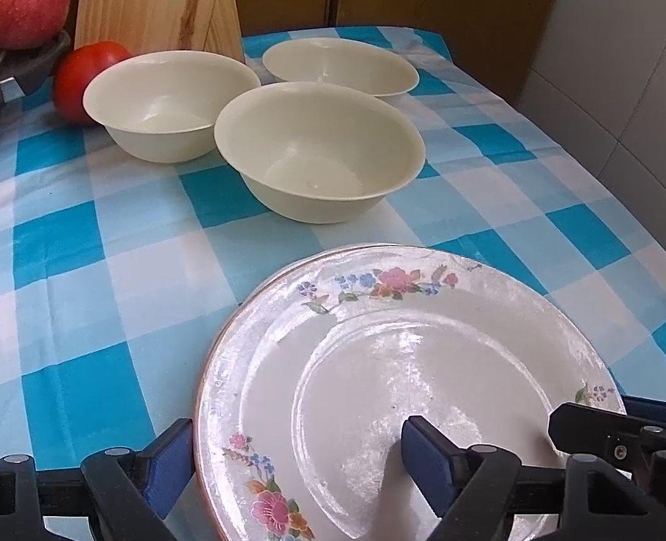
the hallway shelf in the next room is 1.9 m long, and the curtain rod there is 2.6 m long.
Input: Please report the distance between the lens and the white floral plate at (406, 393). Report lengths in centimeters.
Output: 17.2
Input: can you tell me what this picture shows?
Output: a gripper reaches over a white plate with a flower pattern on a blue and white checked tablecloth, with three plain cream bowls and a tomato further back.
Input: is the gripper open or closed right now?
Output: the gripper is open, with its fingers spread apart.
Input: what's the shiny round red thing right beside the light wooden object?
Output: a tomato
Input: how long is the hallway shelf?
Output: the hallway shelf is 1.9 m long.
